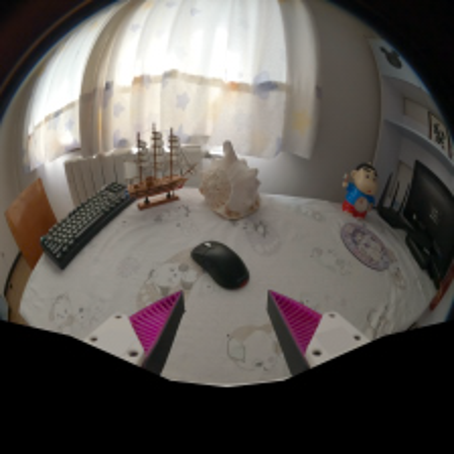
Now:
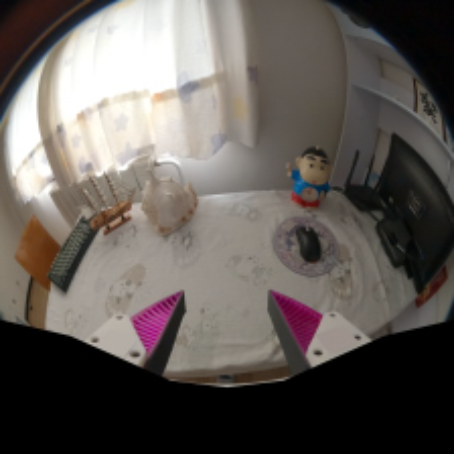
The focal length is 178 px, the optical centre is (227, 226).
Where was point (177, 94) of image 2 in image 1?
[252, 89]
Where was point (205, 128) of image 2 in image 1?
[274, 128]
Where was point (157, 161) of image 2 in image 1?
[209, 152]
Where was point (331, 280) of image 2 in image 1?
[391, 274]
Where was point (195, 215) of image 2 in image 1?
[261, 208]
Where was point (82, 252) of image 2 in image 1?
[102, 222]
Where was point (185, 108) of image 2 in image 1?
[259, 104]
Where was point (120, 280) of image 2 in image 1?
[169, 264]
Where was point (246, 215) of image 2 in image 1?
[311, 216]
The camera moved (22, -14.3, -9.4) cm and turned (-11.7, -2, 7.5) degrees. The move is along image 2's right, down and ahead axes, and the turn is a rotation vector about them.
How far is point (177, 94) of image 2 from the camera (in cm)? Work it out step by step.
In image 1: (252, 89)
Lens distortion: too large to triangulate
Estimated depth: about 49.1 cm
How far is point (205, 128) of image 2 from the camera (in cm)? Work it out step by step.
In image 1: (274, 128)
Lens distortion: too large to triangulate
Estimated depth: about 57.9 cm
